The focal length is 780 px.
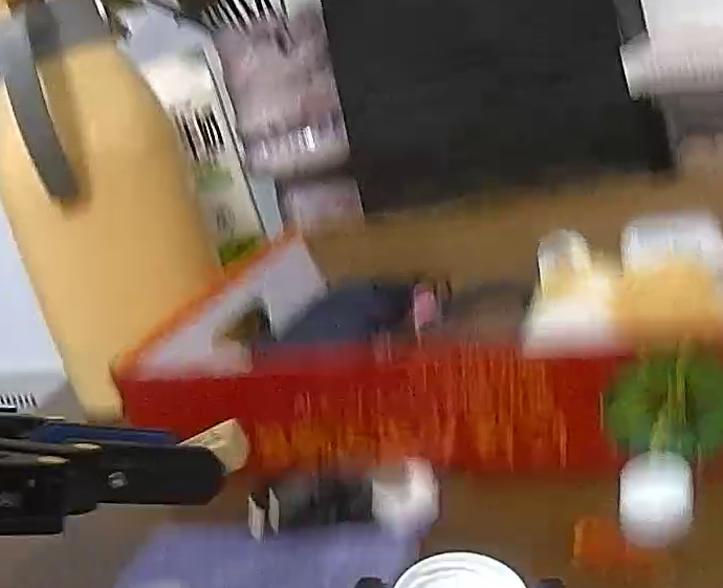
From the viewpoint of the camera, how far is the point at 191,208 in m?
0.551

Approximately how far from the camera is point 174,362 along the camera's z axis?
450 millimetres

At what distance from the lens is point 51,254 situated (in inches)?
19.91

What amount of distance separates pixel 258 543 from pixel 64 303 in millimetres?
267

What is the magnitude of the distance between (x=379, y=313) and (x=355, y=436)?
168 mm

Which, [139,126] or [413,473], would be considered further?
[139,126]

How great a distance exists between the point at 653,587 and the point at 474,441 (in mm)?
106

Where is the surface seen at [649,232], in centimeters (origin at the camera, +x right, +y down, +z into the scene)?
(17.4, -4.1, 45.7)

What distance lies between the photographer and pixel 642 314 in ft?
1.154

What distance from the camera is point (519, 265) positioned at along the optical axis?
52.7cm

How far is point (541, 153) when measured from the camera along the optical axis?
1.967 ft

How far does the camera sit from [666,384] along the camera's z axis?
281 millimetres

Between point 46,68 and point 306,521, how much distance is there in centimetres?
33.9

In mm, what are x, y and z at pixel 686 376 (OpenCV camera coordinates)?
(122, 29, 276)

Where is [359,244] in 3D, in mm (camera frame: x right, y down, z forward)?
(-2, -36, 578)

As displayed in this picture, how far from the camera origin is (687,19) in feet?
1.971

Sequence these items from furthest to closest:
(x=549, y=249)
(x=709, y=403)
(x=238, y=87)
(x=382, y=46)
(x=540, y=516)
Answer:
(x=238, y=87)
(x=382, y=46)
(x=549, y=249)
(x=540, y=516)
(x=709, y=403)

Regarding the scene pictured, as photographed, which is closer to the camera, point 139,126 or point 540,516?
point 540,516

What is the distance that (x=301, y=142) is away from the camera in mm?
697

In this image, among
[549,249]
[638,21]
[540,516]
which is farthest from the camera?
[638,21]

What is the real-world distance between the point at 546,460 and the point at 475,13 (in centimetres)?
39.5

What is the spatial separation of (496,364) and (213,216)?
1.565ft

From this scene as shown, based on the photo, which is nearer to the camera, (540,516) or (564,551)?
(564,551)
